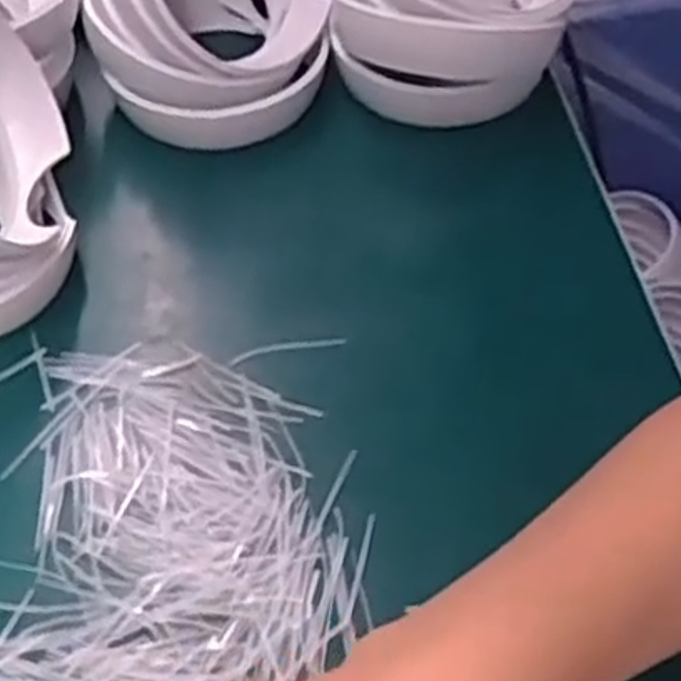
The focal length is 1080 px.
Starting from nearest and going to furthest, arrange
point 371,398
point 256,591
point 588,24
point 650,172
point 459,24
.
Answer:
point 256,591 → point 371,398 → point 459,24 → point 588,24 → point 650,172

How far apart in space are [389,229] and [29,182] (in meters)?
0.168

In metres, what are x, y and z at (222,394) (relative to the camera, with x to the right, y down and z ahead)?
(-0.049, 0.023, 0.450)

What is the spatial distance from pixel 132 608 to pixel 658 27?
771 mm

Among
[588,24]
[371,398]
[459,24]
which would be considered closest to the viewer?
[371,398]

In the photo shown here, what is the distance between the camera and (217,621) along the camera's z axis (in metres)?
0.381

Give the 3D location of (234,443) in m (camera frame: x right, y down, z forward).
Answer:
(-0.043, 0.042, 0.434)

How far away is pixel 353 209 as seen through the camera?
52.6 centimetres

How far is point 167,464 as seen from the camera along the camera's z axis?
42.3 centimetres

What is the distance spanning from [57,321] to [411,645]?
280 mm

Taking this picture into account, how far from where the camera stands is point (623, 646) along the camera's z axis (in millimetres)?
280

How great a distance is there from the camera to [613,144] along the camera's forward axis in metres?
1.030

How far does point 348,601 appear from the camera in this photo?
1.270 feet

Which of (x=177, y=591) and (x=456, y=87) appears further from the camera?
(x=456, y=87)

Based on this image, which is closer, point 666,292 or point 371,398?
point 371,398

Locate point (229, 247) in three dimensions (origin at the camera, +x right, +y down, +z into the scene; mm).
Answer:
(-53, -43, 514)

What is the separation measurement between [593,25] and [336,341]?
58.3 centimetres

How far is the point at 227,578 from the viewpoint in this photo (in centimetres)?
39.1

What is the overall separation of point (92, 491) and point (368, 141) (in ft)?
0.809

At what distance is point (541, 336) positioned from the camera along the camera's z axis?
47.7 cm

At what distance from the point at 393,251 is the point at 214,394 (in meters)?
0.115

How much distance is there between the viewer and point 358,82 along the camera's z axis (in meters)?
0.567

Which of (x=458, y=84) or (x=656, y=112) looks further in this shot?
(x=656, y=112)
